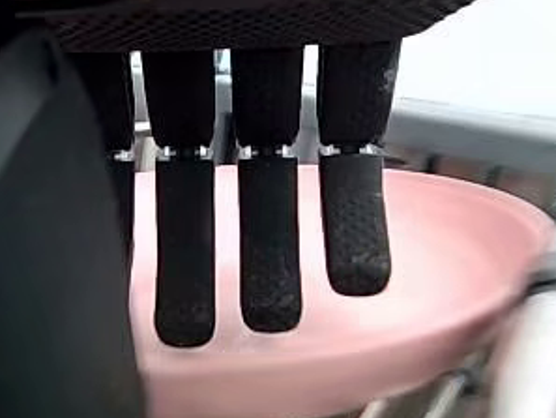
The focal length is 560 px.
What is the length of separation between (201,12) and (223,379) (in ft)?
0.209

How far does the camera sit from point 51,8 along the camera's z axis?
0.205 feet

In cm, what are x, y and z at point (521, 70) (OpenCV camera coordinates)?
(16.2, -9.3, 40.0)

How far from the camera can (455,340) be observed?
12.5 cm

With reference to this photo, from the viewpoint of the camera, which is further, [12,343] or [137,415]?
[137,415]

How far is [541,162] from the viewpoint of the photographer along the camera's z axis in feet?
0.811

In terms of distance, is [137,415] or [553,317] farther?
[553,317]

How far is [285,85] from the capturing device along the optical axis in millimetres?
122

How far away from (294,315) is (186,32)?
0.066 meters

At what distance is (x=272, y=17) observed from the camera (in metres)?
0.076

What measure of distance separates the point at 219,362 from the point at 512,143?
19.2 cm

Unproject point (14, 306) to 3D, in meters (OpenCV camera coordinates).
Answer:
(-0.024, 0.009, 0.049)

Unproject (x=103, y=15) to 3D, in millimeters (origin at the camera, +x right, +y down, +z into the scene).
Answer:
(-21, -24, 68)

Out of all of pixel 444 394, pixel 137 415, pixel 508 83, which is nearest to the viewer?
pixel 137 415

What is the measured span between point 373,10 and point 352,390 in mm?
69

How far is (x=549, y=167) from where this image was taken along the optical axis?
0.247m

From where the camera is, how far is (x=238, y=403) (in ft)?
0.332

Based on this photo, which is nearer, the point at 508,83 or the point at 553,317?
the point at 553,317

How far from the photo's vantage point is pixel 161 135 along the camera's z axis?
0.119 meters

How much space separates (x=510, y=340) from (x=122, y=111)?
8.9cm

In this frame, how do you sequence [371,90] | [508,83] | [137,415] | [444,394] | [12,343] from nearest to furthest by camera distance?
1. [12,343]
2. [137,415]
3. [371,90]
4. [444,394]
5. [508,83]

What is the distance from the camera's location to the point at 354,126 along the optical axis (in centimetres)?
12.6
